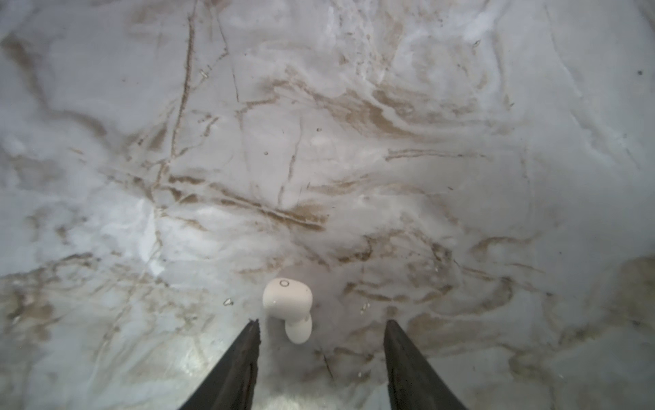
What's the distance to the earbud from the camera position?
about 10.0 cm

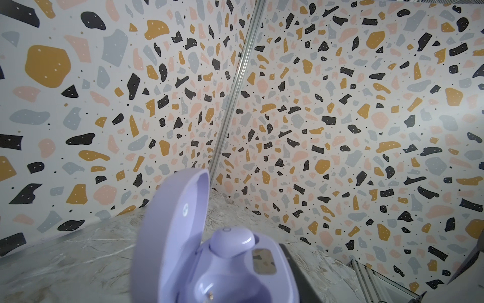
What's the distance to the lavender charging case from the camera position?
about 6.6 cm

